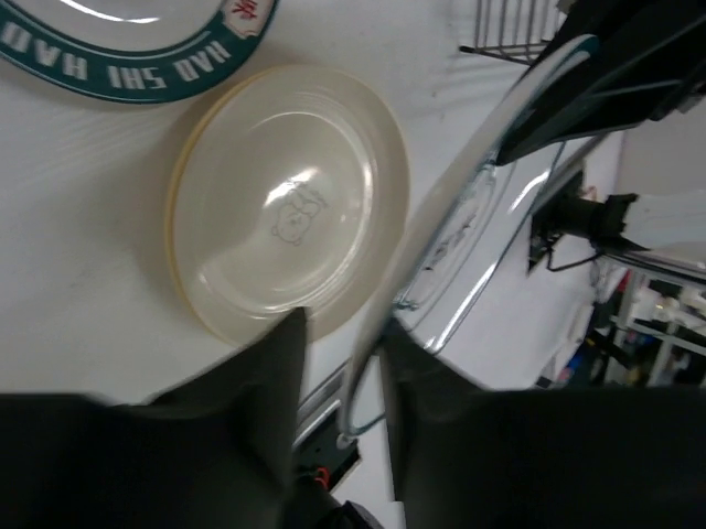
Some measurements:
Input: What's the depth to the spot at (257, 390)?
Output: about 7.9cm
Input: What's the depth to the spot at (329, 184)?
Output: about 32.5cm
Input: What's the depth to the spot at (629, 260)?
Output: about 89.1cm
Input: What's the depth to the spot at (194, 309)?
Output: about 24.9cm
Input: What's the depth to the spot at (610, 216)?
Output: about 63.8cm
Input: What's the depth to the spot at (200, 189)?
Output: about 25.0cm
